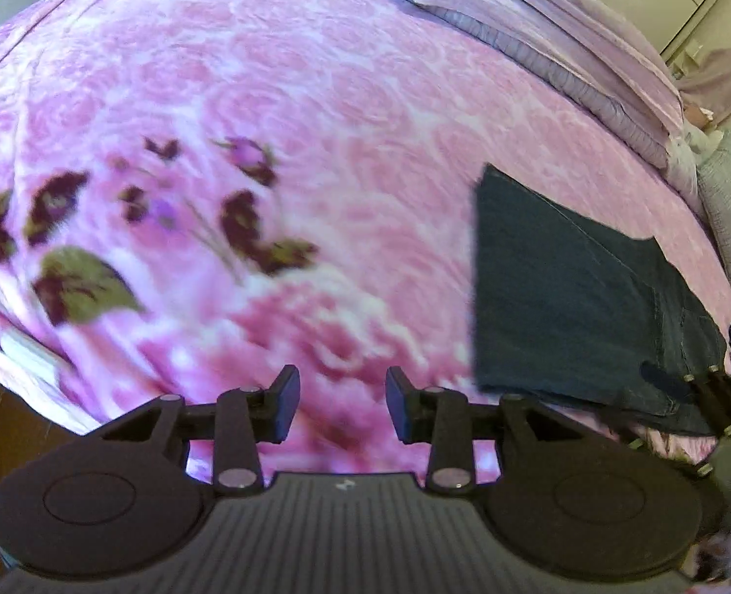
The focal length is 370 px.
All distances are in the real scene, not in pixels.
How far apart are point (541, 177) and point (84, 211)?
48.8 centimetres

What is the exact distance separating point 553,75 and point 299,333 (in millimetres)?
790

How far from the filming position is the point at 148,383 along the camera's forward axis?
15.8 centimetres

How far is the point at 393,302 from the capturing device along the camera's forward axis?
0.778 ft

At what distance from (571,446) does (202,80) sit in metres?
0.36

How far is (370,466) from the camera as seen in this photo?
0.18 meters

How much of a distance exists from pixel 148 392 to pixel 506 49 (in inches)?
32.51

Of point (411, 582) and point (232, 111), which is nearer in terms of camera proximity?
point (411, 582)

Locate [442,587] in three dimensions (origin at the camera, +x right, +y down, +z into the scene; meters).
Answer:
(0.011, 0.040, 0.038)

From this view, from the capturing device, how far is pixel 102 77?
22.7 centimetres

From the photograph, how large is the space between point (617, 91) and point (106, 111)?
3.083ft

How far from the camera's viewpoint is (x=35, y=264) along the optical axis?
15.0cm

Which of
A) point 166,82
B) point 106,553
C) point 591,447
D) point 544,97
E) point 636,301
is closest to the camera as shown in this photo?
point 106,553

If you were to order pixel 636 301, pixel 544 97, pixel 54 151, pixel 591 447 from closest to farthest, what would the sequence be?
1. pixel 591 447
2. pixel 54 151
3. pixel 636 301
4. pixel 544 97

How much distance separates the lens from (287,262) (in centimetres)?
21.9

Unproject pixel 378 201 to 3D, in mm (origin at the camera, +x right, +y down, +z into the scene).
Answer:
(10, -74, 276)

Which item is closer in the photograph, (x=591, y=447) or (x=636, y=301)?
(x=591, y=447)

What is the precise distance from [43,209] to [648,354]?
0.58 metres

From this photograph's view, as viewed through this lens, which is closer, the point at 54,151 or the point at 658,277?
the point at 54,151

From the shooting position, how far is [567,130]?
1.817ft

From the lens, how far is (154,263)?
0.600 ft

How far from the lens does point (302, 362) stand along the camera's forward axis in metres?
0.20

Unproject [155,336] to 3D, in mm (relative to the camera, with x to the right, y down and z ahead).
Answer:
(-109, 21, 168)
